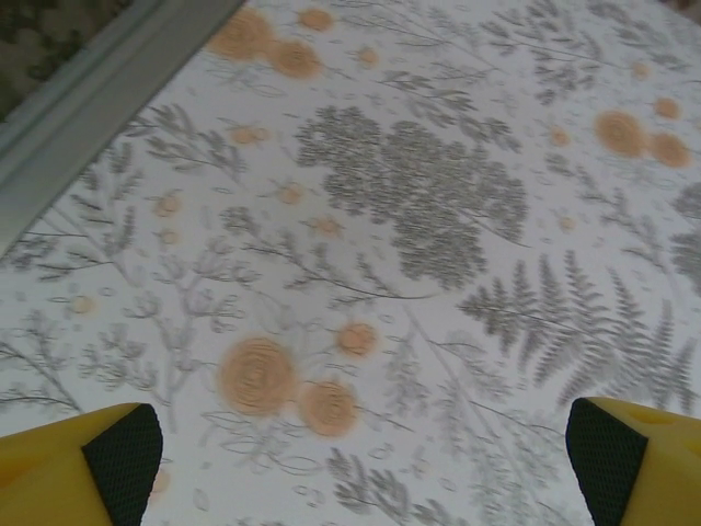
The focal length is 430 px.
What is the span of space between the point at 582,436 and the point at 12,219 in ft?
0.89

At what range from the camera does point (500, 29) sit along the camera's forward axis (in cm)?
32.4

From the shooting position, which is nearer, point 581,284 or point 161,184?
point 161,184

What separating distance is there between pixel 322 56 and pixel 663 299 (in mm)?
279

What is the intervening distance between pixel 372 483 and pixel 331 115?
0.22 metres

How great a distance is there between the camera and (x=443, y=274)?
0.26 m

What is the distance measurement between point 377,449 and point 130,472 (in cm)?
15.8

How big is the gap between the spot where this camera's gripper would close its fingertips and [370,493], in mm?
146

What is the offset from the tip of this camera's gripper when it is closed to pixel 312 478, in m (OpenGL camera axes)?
(-0.023, -0.073, -0.118)

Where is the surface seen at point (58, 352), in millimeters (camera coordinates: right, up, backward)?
(-146, -44, -209)

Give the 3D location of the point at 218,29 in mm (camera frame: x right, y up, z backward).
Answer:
(-90, 155, -280)

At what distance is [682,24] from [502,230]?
0.28 meters

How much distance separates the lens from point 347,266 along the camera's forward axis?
248mm

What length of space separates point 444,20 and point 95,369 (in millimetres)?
324

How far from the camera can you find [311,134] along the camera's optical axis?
26.9 cm

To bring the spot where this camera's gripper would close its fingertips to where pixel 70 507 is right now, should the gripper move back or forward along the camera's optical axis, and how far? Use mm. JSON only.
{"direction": "back", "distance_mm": 27}

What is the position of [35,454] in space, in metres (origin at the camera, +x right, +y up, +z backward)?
(-0.052, -0.031, -0.070)

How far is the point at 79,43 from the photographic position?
30.3 centimetres

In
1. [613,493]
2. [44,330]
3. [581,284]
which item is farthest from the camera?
[581,284]

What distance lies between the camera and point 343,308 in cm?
24.0

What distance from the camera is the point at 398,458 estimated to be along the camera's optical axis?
0.726ft

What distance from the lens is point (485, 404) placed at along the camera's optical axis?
0.24 m

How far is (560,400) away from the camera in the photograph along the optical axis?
24.6 centimetres

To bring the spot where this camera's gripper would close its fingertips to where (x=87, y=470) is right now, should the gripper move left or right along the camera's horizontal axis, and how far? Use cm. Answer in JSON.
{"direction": "left", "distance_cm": 4.7}

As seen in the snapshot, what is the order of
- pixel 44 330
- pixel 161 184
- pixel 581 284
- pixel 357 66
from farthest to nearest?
pixel 357 66, pixel 581 284, pixel 161 184, pixel 44 330

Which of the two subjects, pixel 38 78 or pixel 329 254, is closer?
pixel 329 254

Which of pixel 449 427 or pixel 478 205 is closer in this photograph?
pixel 449 427
